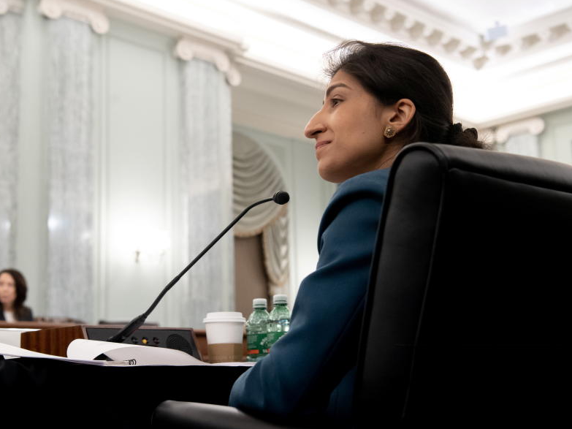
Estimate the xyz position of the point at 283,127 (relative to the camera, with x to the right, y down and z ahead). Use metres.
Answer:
(-0.04, -1.25, 11.13)

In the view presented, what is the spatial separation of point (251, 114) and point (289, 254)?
2163 mm

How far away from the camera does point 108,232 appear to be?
742 cm

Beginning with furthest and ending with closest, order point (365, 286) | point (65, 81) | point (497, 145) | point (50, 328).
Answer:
point (497, 145), point (65, 81), point (50, 328), point (365, 286)

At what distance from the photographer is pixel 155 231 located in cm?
773

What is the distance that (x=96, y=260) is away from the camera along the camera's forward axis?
7280mm

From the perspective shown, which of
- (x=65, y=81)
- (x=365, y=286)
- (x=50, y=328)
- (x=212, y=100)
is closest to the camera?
(x=365, y=286)

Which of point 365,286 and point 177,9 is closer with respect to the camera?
point 365,286

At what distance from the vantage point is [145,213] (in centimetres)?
770

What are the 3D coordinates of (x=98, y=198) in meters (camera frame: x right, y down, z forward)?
(-1.81, -0.15, 7.40)

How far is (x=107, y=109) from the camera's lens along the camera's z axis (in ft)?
25.1

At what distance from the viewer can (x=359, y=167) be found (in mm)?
1524

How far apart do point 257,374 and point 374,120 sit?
582 millimetres

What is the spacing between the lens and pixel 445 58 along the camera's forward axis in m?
10.3

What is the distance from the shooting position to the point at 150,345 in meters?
1.90

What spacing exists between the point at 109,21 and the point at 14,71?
1215 millimetres

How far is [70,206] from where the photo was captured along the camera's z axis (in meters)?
6.92

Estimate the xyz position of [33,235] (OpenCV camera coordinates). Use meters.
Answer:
(-2.25, 0.19, 6.84)

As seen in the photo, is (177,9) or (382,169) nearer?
(382,169)

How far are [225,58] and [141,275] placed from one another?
2.60m

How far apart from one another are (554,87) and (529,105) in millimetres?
415

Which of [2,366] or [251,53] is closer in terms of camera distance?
[2,366]

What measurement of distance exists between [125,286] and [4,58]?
94.3 inches
